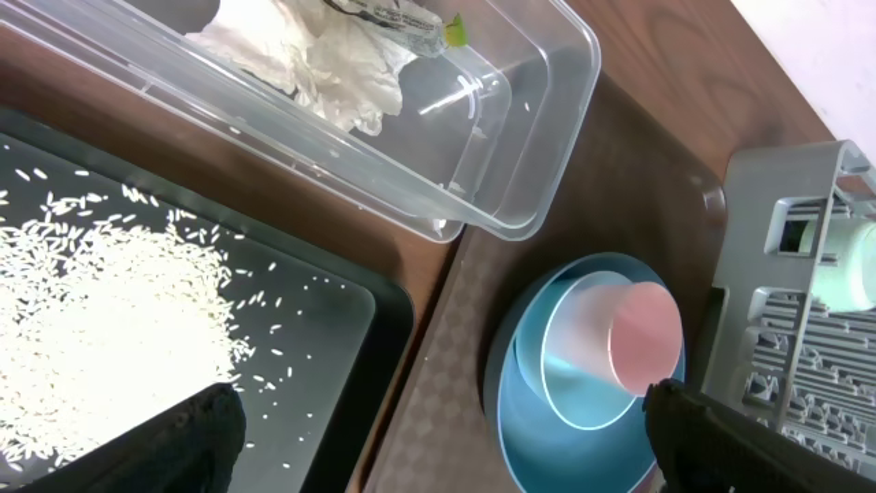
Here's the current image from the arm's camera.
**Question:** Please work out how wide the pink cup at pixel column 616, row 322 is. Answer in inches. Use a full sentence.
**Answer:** Side to side, the width of the pink cup at pixel column 616, row 322 is about 3.5 inches.

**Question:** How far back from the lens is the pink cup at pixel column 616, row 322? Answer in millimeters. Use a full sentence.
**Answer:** Looking through the camera, the pink cup at pixel column 616, row 322 is about 281 millimeters away.

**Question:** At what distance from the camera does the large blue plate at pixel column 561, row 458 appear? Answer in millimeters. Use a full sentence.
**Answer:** From the lens, the large blue plate at pixel column 561, row 458 is about 376 millimeters away.

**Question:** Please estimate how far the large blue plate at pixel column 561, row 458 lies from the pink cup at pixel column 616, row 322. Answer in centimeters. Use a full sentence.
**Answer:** Between the large blue plate at pixel column 561, row 458 and the pink cup at pixel column 616, row 322, the distance is 16.2 centimeters.

